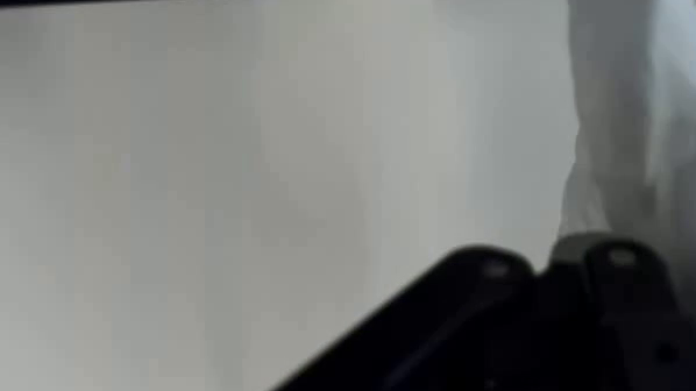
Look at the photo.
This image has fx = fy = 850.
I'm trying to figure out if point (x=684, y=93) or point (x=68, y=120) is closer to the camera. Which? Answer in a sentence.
Point (x=684, y=93) is in front.

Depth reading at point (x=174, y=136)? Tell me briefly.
Roughly 0.290 m from the viewpoint.

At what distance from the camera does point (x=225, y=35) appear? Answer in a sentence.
It's 0.290 m away.

